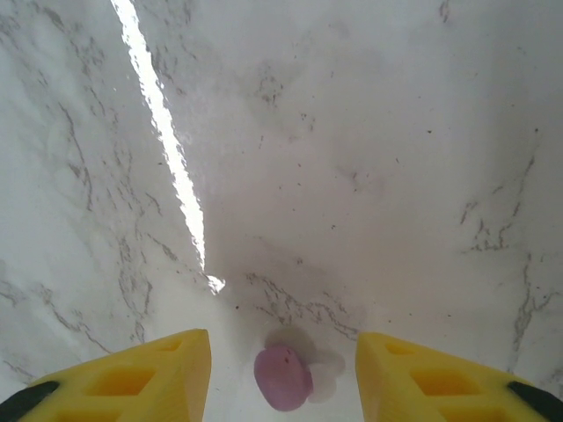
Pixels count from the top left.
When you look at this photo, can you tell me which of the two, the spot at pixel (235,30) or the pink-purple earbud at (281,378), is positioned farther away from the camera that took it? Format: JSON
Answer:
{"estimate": "pink-purple earbud at (281,378)"}
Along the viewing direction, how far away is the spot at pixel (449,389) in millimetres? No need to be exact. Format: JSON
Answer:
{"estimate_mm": 70}
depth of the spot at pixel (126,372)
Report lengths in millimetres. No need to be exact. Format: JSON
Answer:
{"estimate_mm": 70}
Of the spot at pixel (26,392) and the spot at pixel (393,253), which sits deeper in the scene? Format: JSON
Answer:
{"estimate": "spot at pixel (393,253)"}
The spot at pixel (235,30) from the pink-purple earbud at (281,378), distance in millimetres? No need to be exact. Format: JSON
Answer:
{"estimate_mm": 101}
